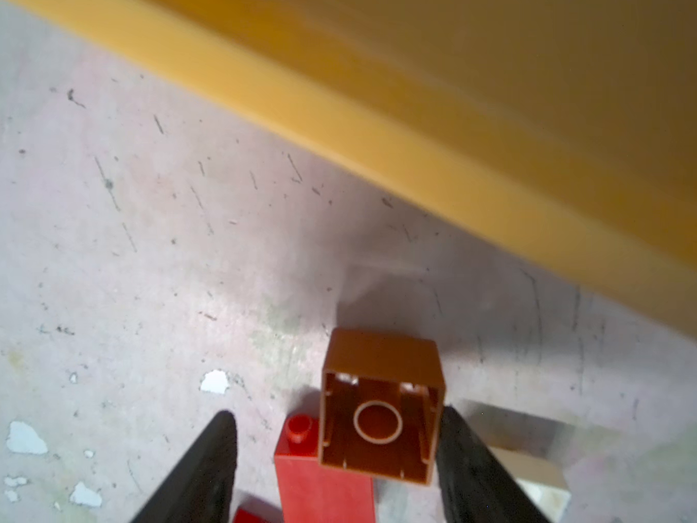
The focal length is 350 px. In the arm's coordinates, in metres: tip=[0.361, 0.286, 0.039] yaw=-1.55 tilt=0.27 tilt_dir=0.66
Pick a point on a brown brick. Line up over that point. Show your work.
Brown brick: at (379, 417)
Going straight down, the gripper lands at: (332, 399)
Offset right in the image ≈ 0.014 m
Offset up in the image ≈ -0.003 m
Image right, in the arm's axes = (cos(yaw), sin(yaw)) = (cos(-1.55), sin(-1.55)) = (0.021, -1.000)
Image up, in the arm's axes = (-sin(yaw), cos(yaw)) = (1.000, 0.021)
Move = offset right · image right + offset up · image up = 0.014 · (0.021, -1.000) + (-0.003) · (1.000, 0.021) = (-0.003, -0.014) m
Target = tip + move = (0.361, 0.286) + (-0.003, -0.014) = (0.358, 0.272) m
Distance to move = √((-0.003)² + (-0.014)²) = 0.014 m
Already lined up (within 0.02 m)? 0.014 < 0.02, so yes
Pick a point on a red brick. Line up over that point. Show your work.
Red brick: at (319, 482)
Going straight down, the gripper lands at: (332, 399)
Offset right in the image ≈ -0.004 m
Offset up in the image ≈ -0.032 m
Image right, in the arm's axes = (cos(yaw), sin(yaw)) = (cos(-1.55), sin(-1.55)) = (0.021, -1.000)
Image up, in the arm's axes = (-sin(yaw), cos(yaw)) = (1.000, 0.021)
Move = offset right · image right + offset up · image up = -0.004 · (0.021, -1.000) + (-0.032) · (1.000, 0.021) = (-0.032, 0.003) m
Target = tip + move = (0.361, 0.286) + (-0.032, 0.003) = (0.329, 0.289) m
Distance to move = √((-0.032)² + 0.003²) = 0.032 m
Already lined up (within 0.02 m)? 0.032 ≥ 0.02, so no
